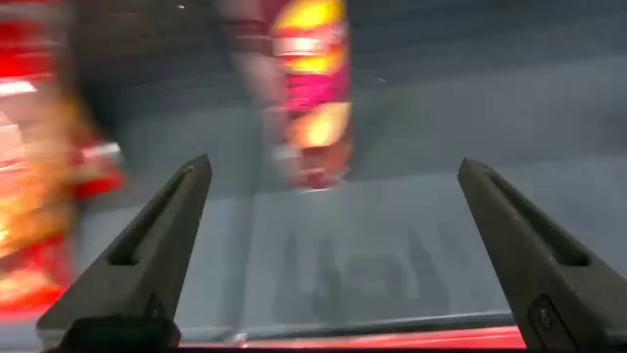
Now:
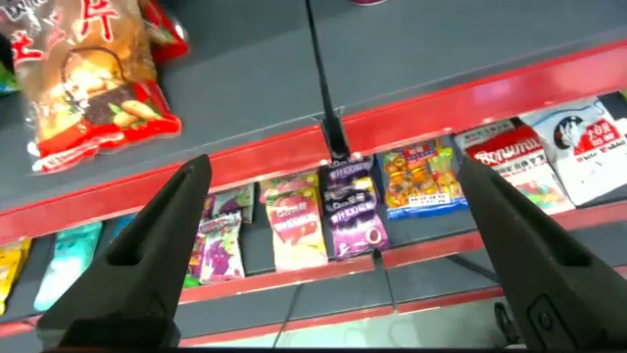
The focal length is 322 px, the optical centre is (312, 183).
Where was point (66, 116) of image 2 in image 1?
out of view
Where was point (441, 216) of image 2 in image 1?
out of view
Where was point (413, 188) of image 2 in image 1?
hidden
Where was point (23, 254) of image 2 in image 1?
out of view
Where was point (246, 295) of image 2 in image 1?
out of view
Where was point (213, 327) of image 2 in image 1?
out of view
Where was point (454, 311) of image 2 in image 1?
out of view
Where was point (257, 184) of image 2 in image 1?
hidden
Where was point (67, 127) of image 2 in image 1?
out of view
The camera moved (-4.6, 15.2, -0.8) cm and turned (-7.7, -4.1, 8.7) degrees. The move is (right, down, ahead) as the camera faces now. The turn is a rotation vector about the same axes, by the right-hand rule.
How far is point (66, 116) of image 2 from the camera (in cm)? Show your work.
In image 1: out of view, so can't triangulate
Estimated depth ≈ 32.5 cm
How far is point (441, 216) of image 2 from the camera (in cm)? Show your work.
In image 1: out of view, so can't triangulate
Estimated depth ≈ 61.3 cm
